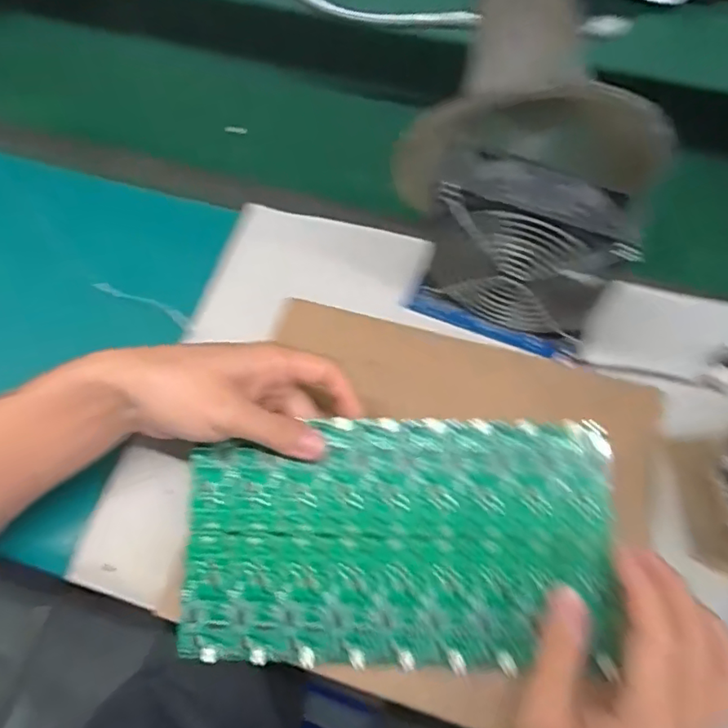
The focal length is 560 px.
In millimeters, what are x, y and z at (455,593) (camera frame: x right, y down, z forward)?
(53, 135, 329)

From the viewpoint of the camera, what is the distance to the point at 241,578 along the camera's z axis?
0.333m

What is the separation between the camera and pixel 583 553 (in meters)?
0.332

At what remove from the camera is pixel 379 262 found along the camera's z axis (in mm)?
462

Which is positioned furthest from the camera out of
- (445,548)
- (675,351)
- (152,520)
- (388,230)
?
(388,230)

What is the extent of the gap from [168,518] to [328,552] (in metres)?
0.114

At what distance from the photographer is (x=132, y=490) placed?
38.0cm

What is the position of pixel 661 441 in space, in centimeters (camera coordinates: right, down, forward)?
(20.4, 5.3, 38.6)

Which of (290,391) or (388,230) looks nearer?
(290,391)

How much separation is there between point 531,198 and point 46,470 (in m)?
0.338

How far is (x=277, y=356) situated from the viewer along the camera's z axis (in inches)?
13.48

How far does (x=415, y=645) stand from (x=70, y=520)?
0.792 feet

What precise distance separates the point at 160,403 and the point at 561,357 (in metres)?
0.281

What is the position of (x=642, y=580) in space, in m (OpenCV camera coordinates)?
(0.139, 0.108, 0.280)

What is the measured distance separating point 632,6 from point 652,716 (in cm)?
66.6

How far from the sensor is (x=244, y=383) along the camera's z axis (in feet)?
1.097

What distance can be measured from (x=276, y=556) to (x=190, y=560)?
5.2cm

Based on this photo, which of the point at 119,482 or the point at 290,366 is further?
the point at 119,482

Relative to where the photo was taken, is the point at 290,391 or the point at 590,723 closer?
the point at 590,723

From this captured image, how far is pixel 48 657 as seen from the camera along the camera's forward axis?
951 millimetres

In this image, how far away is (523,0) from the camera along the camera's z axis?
0.395 m

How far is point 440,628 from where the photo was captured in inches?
12.78

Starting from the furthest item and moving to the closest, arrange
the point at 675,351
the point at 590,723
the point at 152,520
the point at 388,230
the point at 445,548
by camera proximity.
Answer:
1. the point at 388,230
2. the point at 675,351
3. the point at 152,520
4. the point at 445,548
5. the point at 590,723
